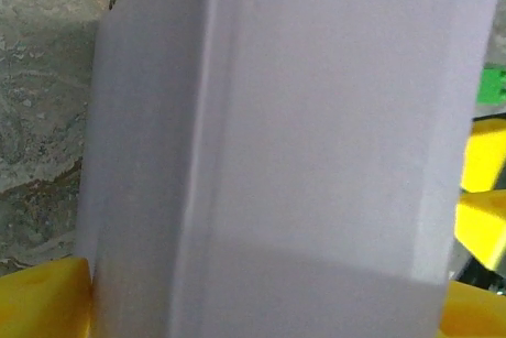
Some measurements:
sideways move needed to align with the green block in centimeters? Right: 24.6 centimeters.
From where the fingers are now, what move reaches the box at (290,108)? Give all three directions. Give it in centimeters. Right: 0.8 centimeters, up: 5.2 centimeters and back: 2.4 centimeters.
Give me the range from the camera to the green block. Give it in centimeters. 37.4 centimeters.
